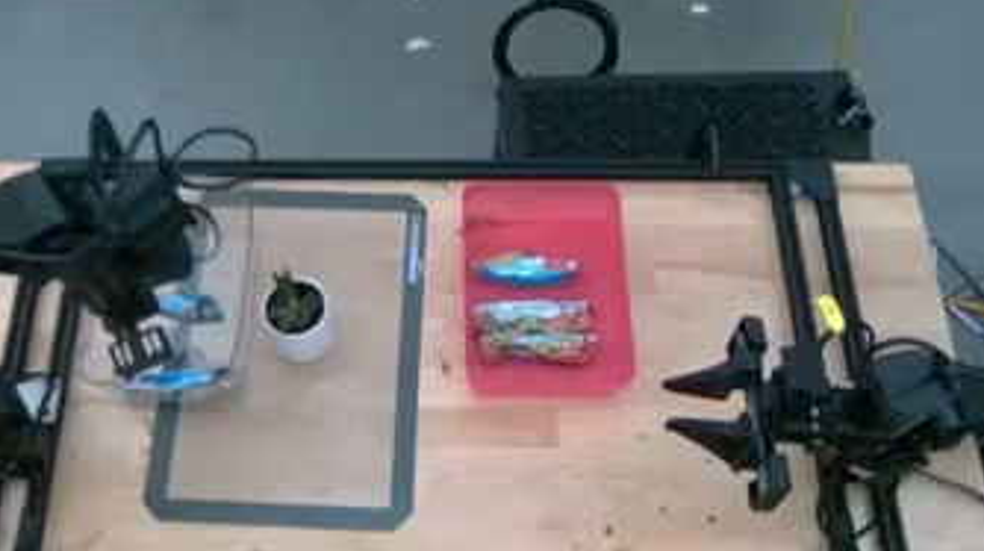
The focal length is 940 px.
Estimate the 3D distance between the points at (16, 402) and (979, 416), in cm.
90.7
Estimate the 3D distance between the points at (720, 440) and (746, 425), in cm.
3.4
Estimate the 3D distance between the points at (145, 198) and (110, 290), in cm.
10.6
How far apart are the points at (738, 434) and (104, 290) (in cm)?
58.5
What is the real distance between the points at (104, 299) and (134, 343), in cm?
5.1
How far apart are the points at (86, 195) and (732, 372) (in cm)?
59.5
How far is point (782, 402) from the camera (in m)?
0.837
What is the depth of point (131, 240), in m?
0.822
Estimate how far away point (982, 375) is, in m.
0.866
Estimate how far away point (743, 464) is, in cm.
83.7
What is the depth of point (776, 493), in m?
0.794
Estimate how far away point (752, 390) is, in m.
0.872
